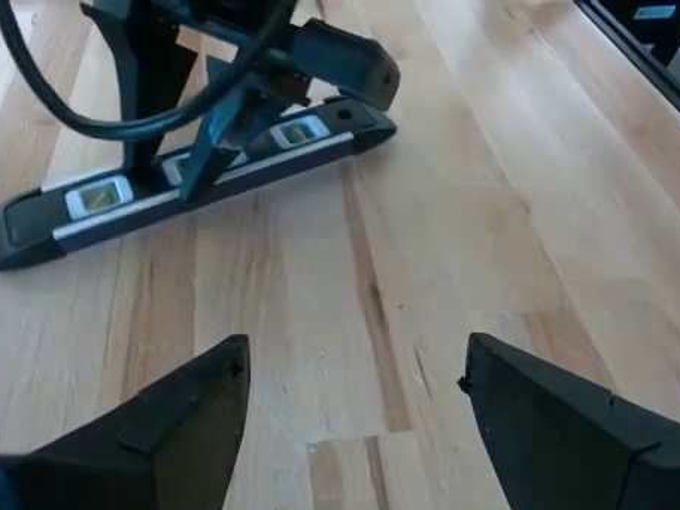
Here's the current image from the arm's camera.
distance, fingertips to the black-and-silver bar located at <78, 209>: 0.20 m
